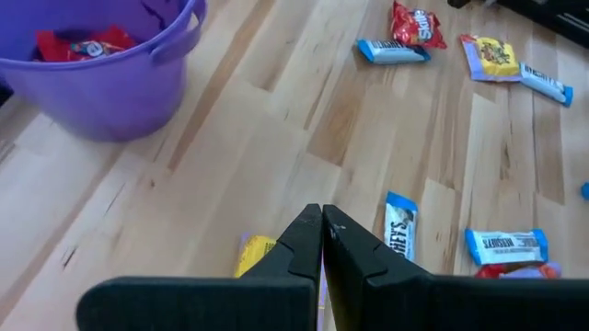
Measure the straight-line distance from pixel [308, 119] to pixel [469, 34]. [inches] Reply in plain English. In the real scene, pixel [308, 119] and pixel [469, 34] are separated by 11.5 in, point to point.
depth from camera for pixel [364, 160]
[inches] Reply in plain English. The distance from the camera to pixel [364, 160] is 11.6 in.
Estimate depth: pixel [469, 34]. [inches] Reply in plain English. From where the picture was taken, pixel [469, 34] is about 16.2 in away.
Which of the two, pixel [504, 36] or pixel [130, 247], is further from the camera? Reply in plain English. Between pixel [504, 36] and pixel [130, 247], the one lying at greater depth is pixel [504, 36].
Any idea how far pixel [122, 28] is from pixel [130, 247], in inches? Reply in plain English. A straight line from pixel [122, 28] to pixel [130, 247] would be 7.1 in long.
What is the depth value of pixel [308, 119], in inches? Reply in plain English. The camera sees pixel [308, 119] at a depth of 11.6 in.
